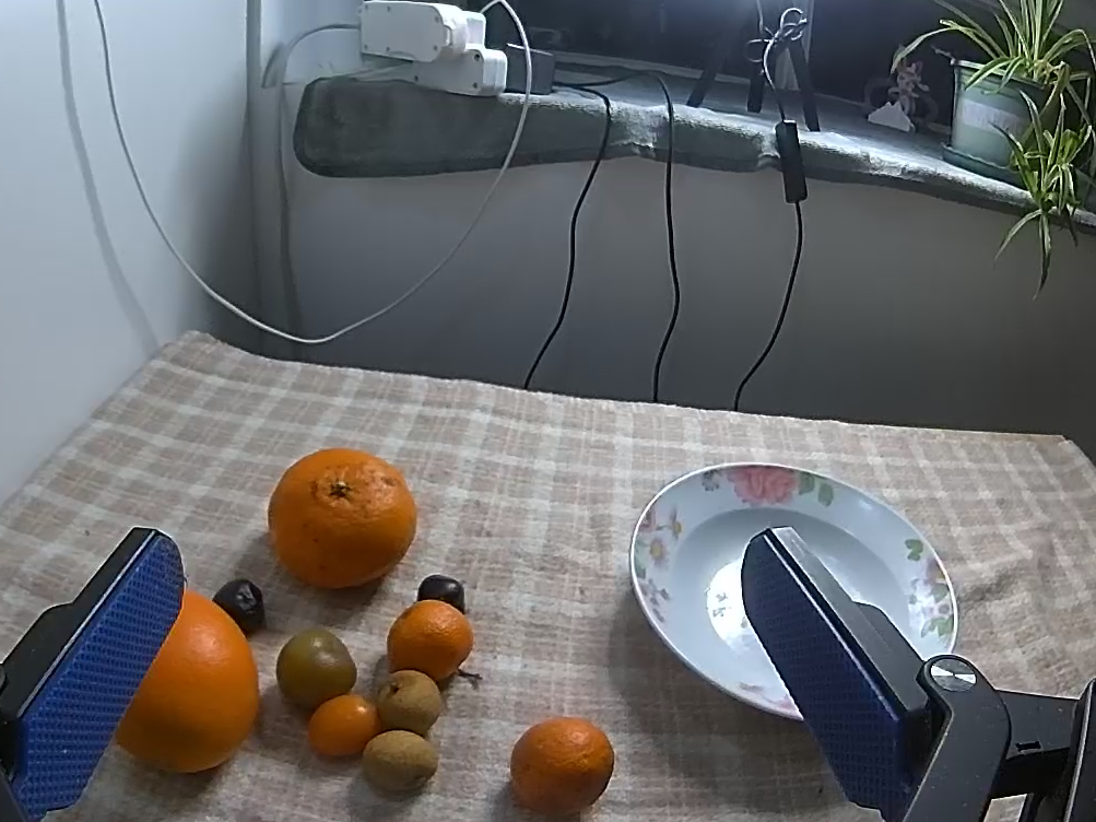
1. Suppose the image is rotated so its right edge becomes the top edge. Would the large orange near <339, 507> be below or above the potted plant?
Below.
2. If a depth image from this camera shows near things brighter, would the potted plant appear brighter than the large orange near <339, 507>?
No.
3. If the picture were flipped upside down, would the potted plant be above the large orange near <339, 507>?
No.
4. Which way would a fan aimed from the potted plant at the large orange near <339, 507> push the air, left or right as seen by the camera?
Left.
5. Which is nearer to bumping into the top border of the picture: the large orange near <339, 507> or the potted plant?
The potted plant.
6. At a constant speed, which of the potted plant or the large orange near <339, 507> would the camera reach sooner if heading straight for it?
The large orange.
